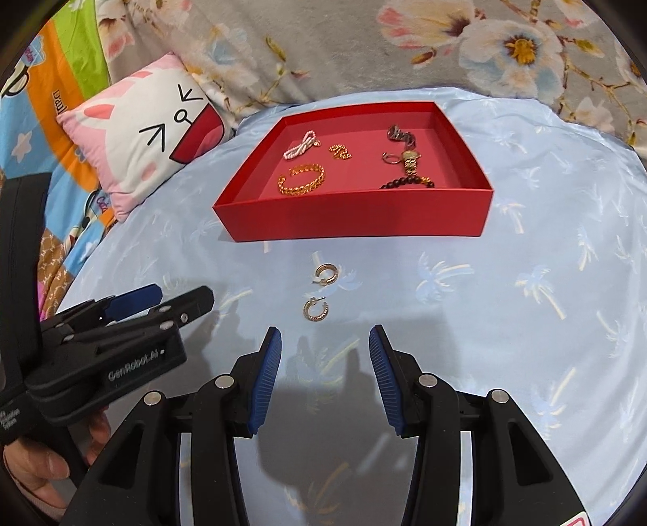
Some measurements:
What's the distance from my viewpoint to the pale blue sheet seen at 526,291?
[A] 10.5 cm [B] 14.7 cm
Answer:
B
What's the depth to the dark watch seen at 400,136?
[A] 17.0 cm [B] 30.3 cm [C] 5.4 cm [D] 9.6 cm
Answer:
B
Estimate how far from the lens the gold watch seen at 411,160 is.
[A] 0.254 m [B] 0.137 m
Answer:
A
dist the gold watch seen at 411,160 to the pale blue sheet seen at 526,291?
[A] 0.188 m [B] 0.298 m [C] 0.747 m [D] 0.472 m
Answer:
A
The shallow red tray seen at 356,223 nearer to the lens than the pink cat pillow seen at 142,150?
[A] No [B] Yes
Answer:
B
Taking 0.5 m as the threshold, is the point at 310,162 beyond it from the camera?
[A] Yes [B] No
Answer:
B
